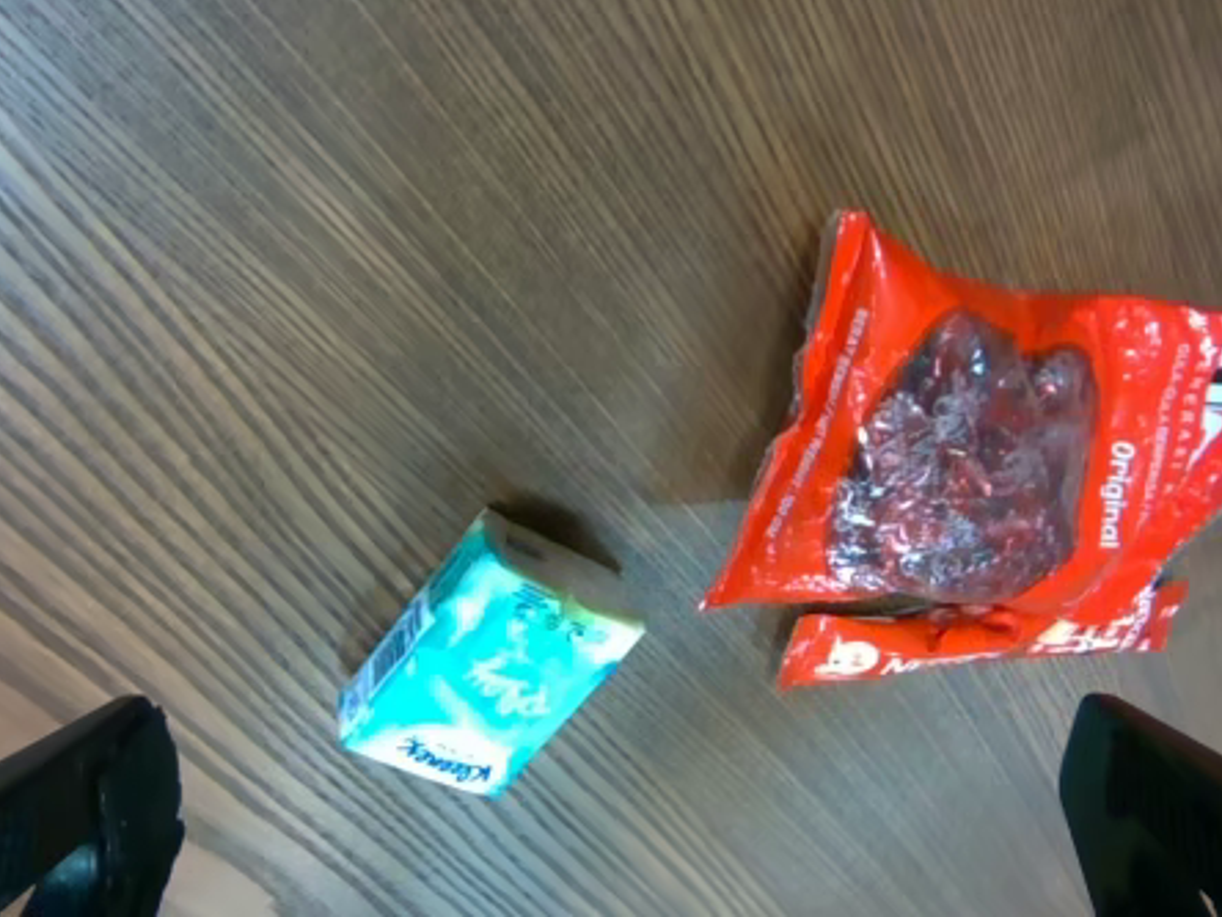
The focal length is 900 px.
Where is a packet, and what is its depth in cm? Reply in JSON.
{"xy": [496, 654], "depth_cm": 23.2}
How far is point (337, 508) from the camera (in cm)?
23.3
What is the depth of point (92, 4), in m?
0.170
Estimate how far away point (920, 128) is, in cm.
21.9
